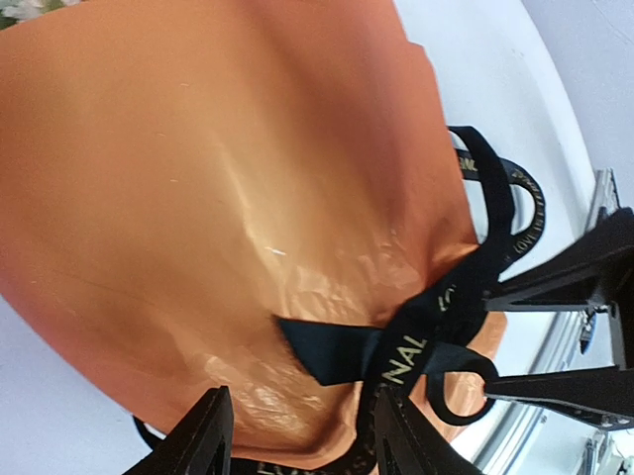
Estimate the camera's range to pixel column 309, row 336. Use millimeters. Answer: 128
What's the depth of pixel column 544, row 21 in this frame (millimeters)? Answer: 382
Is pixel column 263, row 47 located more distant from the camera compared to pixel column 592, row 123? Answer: no
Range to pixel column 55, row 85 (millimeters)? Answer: 73
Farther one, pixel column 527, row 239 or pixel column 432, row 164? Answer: pixel column 527, row 239
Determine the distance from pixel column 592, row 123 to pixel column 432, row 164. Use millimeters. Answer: 516
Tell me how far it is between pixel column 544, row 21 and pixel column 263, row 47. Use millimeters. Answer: 564
